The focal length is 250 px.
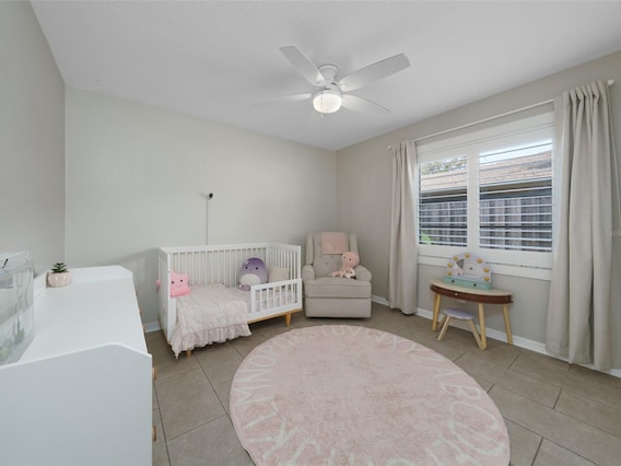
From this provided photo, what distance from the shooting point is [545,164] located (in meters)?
2.41

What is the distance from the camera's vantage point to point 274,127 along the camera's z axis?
3262 millimetres

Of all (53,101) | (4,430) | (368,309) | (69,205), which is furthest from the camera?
(368,309)

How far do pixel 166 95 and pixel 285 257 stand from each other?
217 centimetres

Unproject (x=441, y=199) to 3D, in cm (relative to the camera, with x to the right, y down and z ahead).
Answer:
(155, -40, 312)

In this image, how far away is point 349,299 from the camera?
3017 mm

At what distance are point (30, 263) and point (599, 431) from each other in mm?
2917

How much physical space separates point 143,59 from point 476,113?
3.15 m

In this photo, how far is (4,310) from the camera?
632mm

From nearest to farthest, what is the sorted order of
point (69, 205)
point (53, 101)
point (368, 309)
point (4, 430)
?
point (4, 430), point (53, 101), point (69, 205), point (368, 309)

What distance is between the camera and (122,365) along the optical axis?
1.88 feet

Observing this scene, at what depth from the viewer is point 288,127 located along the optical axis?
328 cm

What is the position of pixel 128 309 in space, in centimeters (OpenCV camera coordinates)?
(-79, 33, 103)

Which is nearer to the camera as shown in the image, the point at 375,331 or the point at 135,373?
the point at 135,373

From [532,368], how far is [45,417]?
2959mm

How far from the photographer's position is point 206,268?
2.98 metres

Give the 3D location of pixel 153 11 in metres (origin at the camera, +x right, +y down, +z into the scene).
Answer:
(-0.96, -1.34, 1.46)

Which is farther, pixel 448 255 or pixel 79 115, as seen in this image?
pixel 448 255

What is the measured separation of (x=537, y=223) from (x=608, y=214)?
459 mm

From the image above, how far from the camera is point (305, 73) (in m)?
1.71

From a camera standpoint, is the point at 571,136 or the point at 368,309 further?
the point at 368,309

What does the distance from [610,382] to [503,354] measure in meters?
0.60

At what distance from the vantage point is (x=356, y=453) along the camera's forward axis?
50.5 inches
